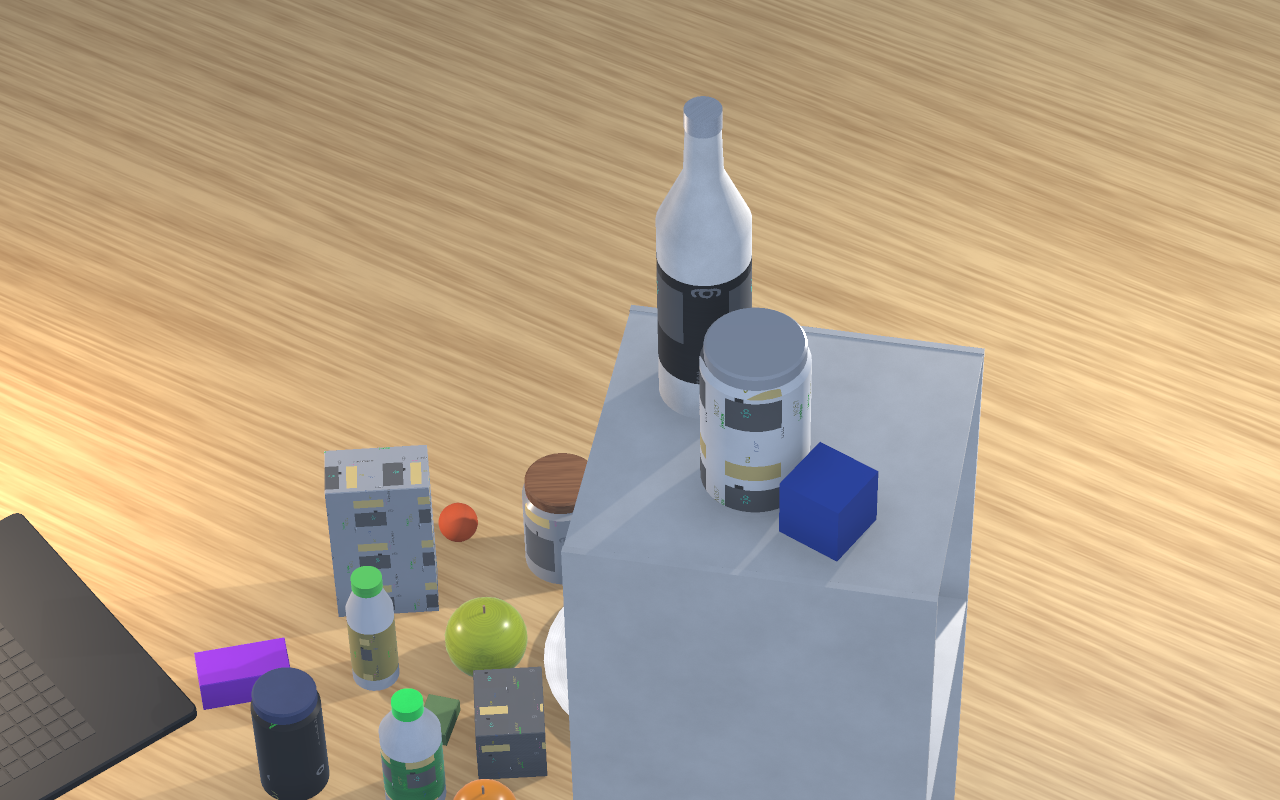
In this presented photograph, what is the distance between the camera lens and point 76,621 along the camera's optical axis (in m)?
3.731

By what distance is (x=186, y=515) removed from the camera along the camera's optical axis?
3.845 meters

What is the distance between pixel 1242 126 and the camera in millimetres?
4235

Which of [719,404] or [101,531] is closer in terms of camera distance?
[719,404]

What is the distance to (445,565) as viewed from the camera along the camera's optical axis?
3.791 m

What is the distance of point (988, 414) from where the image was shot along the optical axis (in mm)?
3926

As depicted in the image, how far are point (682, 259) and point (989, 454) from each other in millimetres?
1011

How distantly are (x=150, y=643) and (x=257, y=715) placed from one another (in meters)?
0.256

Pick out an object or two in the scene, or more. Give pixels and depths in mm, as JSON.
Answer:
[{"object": "jar", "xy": [289, 734], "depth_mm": 3503}, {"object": "bottle", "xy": [411, 750], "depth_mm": 3498}]

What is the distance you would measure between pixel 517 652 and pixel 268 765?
0.896 ft

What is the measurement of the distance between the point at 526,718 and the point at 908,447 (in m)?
0.670

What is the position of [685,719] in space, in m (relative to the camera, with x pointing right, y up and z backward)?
(0.037, -0.262, -3.083)

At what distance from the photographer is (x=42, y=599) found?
3752 millimetres

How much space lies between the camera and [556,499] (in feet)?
12.103

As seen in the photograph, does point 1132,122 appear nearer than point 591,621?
No

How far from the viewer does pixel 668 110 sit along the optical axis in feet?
14.013

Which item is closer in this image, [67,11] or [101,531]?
[101,531]

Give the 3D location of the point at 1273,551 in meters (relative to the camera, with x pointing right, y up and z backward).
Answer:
(0.637, -0.152, -3.784)
